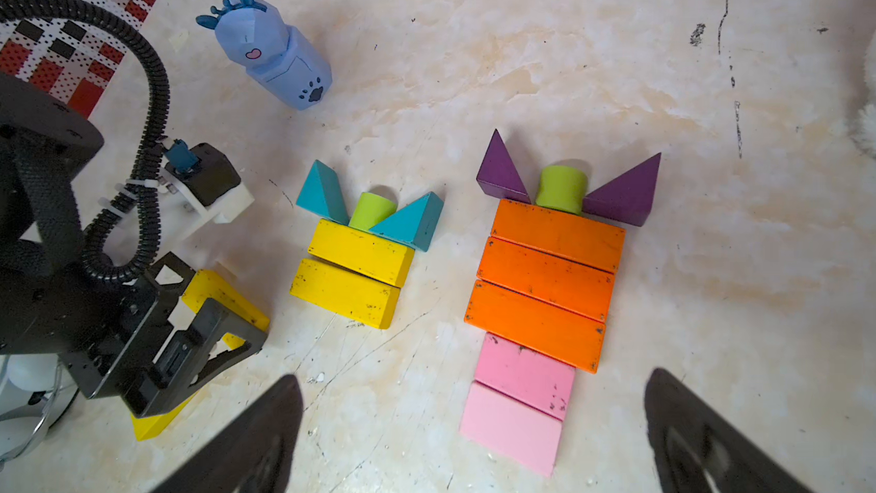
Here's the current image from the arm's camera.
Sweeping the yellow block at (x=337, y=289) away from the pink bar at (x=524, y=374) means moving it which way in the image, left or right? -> left
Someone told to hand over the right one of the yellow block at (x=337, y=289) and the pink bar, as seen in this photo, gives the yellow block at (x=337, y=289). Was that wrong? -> yes
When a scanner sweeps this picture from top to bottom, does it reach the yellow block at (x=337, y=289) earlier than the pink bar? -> yes
